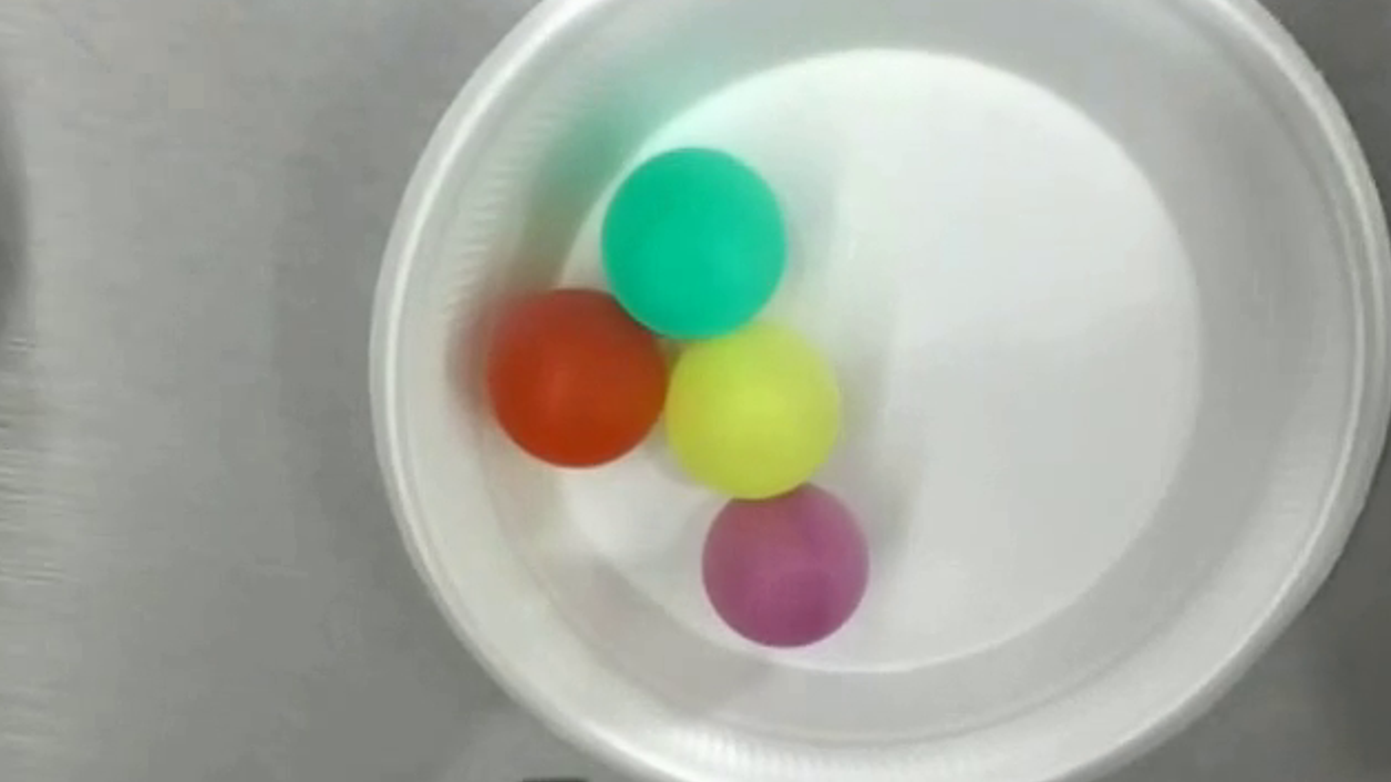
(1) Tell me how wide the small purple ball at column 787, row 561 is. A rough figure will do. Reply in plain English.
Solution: The small purple ball at column 787, row 561 is approximately 4 cm in width.
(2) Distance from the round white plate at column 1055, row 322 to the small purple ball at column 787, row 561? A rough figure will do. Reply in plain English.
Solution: Straight-line distance, the small purple ball at column 787, row 561 to the round white plate at column 1055, row 322: 8 cm.
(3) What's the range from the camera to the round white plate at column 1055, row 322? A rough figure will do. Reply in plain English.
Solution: The range from the camera to the round white plate at column 1055, row 322 is 37 cm.
